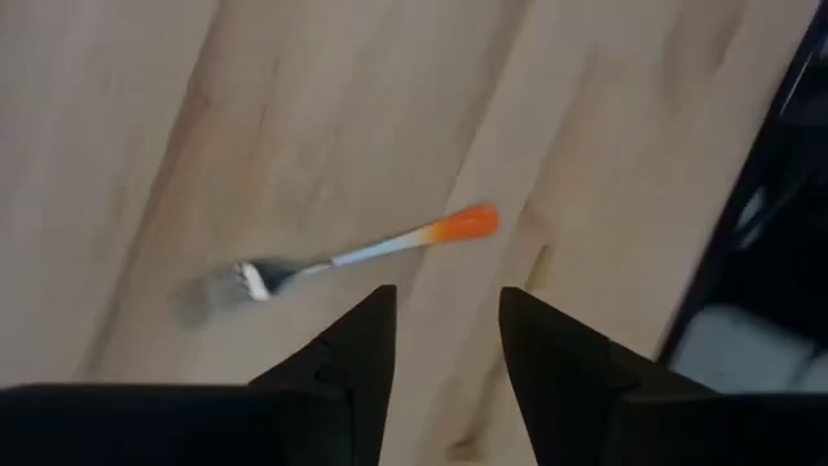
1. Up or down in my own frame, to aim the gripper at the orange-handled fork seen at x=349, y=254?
down
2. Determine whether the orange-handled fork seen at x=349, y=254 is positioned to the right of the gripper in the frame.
no
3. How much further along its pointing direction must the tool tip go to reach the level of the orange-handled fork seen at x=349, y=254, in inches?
4.4 in
